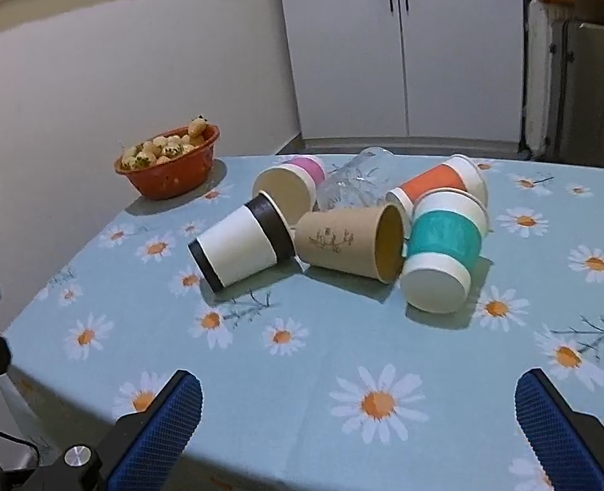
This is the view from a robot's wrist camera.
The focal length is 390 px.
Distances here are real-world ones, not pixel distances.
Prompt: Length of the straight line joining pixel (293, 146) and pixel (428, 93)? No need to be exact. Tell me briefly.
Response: Roughly 2 feet in a straight line.

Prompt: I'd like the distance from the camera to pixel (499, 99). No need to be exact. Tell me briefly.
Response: 5 feet or so.

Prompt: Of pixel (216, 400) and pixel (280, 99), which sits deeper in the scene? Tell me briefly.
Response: It would be pixel (280, 99).

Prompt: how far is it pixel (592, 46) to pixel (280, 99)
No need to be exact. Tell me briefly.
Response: Straight line: 4 feet.

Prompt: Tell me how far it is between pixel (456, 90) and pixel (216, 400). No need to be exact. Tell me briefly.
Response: My estimate is 5 feet.

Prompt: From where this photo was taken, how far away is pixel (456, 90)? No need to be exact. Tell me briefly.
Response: Looks like 5 feet.

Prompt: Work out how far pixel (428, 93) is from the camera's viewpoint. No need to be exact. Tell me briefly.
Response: I'd estimate 5 feet.

